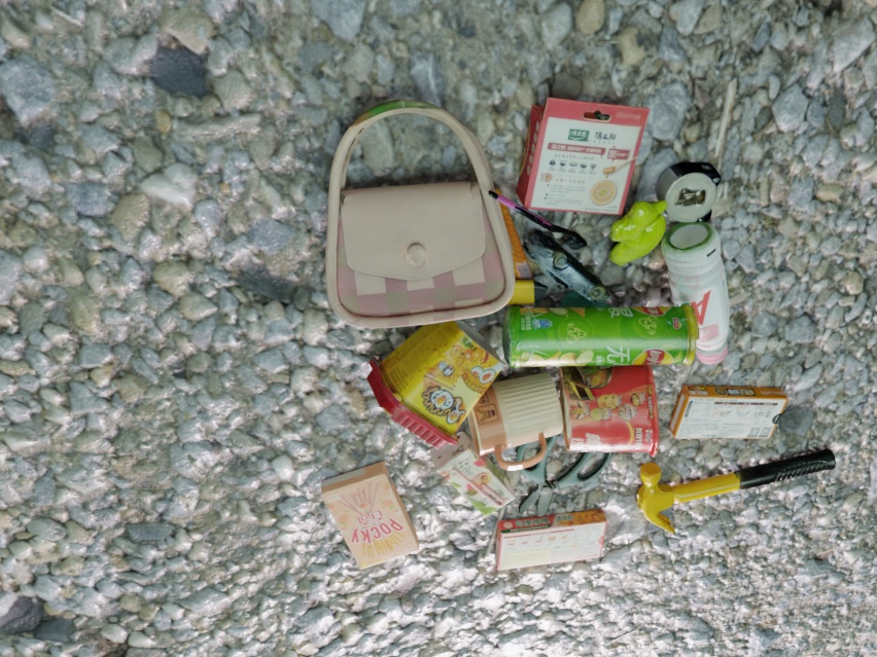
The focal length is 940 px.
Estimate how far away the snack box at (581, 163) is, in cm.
99.8
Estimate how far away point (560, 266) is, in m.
1.06
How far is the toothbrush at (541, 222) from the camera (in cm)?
101.3
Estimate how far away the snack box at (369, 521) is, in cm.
123.3
